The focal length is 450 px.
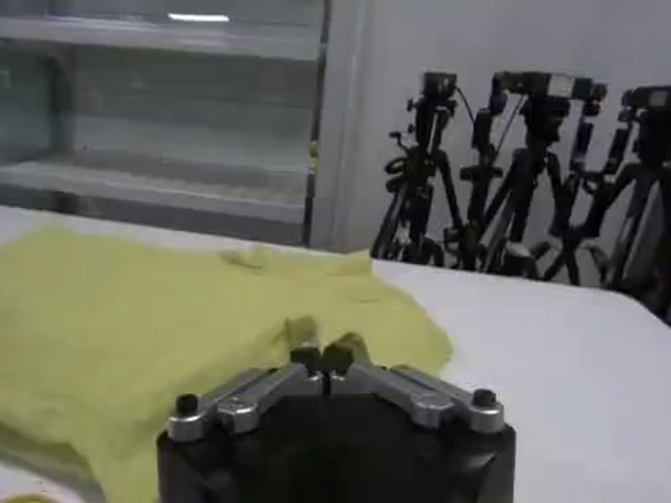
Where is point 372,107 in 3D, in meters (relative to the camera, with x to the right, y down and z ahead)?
(0.118, -0.472, 1.503)

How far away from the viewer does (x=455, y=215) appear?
120.1cm

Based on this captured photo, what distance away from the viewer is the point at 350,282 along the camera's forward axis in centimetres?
53.7

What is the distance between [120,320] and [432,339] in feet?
0.929

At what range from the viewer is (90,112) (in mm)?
1443

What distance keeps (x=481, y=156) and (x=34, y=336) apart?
101.2 cm

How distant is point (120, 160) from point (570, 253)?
51.77 inches

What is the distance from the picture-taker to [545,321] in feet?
1.617

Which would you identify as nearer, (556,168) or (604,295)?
(604,295)

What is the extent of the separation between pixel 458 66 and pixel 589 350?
124.5cm

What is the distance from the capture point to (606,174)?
125.3 centimetres

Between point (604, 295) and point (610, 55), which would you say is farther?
point (610, 55)

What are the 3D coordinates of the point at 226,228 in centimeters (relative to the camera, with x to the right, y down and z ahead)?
(-35.5, -7.2, 144.6)

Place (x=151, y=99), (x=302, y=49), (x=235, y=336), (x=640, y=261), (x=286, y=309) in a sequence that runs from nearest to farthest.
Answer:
(x=235, y=336) < (x=286, y=309) < (x=302, y=49) < (x=640, y=261) < (x=151, y=99)

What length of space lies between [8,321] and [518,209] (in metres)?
1.115

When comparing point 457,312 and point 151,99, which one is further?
point 151,99

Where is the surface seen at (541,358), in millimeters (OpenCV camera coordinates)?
(186, 97, 418)

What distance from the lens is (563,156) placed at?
4.807ft

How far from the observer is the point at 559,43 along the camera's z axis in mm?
1434

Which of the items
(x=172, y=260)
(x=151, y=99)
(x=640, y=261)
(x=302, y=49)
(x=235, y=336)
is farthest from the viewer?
(x=151, y=99)

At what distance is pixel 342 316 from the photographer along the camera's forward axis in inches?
17.76

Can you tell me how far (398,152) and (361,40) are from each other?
1.222 feet

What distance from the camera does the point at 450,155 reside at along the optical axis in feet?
4.978
